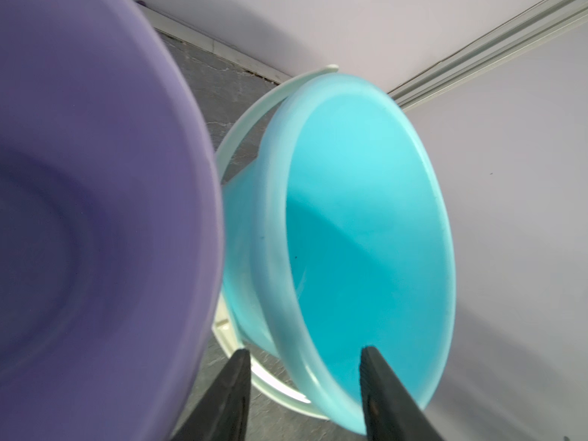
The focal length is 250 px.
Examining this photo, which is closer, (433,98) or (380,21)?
(380,21)

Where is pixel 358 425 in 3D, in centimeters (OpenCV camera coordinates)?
(2.8, 8.4, 11.1)

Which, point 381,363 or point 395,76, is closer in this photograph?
point 381,363

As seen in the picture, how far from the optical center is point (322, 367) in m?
0.106

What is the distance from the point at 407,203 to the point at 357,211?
4.5cm

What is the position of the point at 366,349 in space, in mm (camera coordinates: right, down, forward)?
(27, 45, 93)

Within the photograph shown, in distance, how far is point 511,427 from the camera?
0.408 metres

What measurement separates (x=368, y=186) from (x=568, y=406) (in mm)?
459

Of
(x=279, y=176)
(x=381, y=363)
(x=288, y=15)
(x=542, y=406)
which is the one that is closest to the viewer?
(x=381, y=363)

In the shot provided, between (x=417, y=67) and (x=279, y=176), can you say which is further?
(x=417, y=67)

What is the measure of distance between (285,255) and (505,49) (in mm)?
488

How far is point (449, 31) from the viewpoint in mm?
394

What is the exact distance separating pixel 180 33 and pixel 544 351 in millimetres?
643

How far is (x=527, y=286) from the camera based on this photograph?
38.3 cm

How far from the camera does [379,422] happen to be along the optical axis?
7.7 cm

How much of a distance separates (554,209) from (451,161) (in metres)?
0.155

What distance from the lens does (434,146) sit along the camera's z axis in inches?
18.06

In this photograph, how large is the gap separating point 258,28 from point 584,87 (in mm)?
433

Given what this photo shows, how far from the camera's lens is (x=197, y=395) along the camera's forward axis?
24.3 cm

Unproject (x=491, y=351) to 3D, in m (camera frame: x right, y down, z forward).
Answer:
(0.336, 0.208, 0.423)

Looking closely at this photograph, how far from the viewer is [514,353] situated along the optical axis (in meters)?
0.402

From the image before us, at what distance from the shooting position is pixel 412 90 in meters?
0.476

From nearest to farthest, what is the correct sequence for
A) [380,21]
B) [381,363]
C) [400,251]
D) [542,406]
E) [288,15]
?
[381,363]
[400,251]
[288,15]
[380,21]
[542,406]
